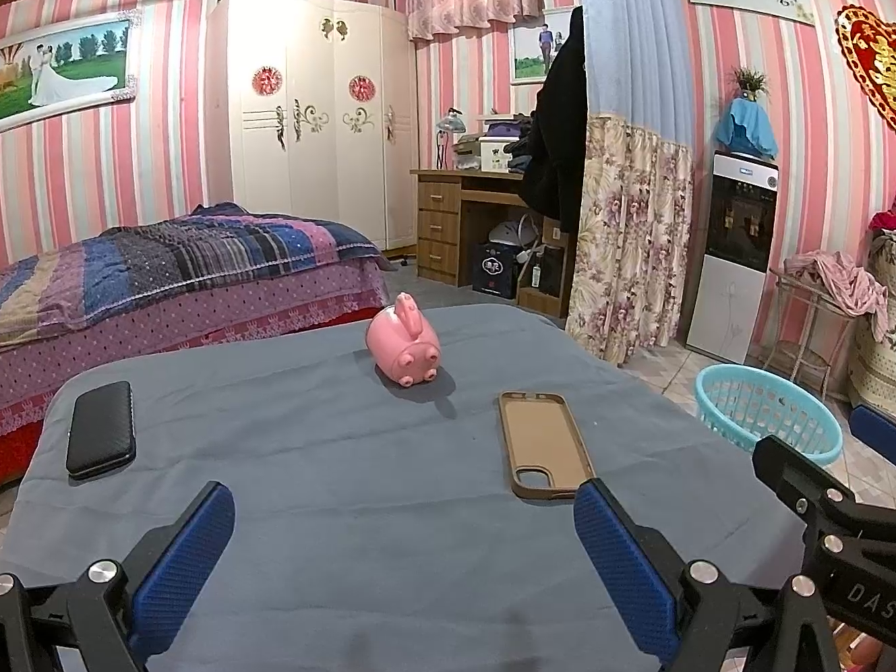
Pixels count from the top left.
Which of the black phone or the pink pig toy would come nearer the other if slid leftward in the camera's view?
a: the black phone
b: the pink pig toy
b
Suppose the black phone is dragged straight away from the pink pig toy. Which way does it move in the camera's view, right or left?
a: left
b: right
a
